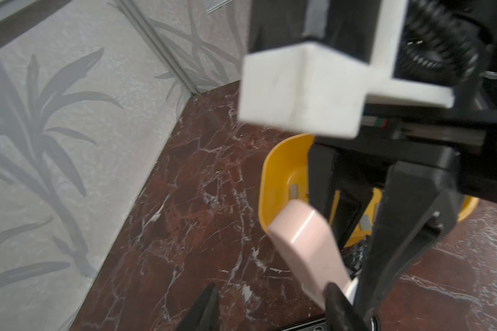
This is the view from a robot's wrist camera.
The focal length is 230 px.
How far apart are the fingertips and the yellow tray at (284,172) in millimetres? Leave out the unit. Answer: 299
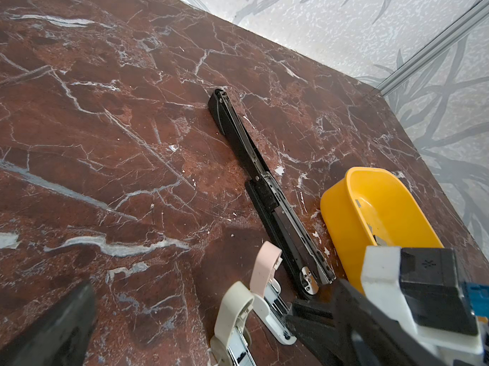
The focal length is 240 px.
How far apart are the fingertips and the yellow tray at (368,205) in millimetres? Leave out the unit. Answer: 431
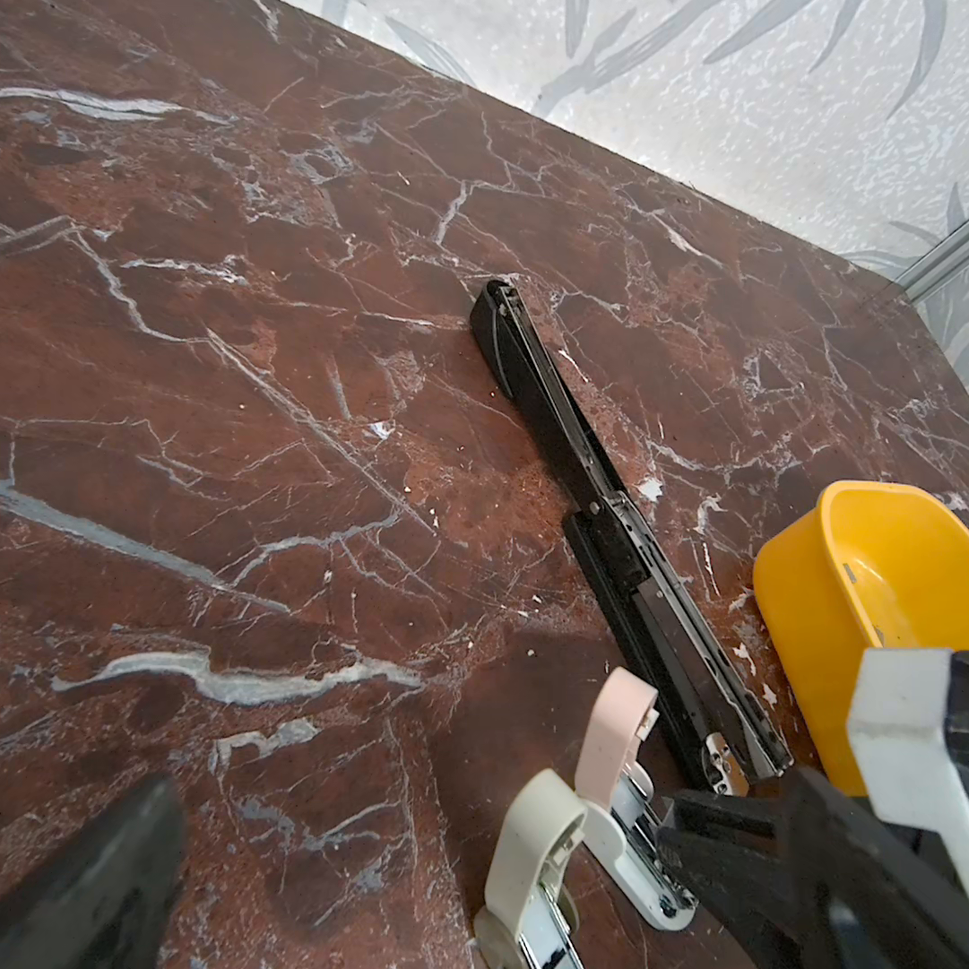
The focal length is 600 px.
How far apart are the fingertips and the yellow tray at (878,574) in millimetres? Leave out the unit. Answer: 432
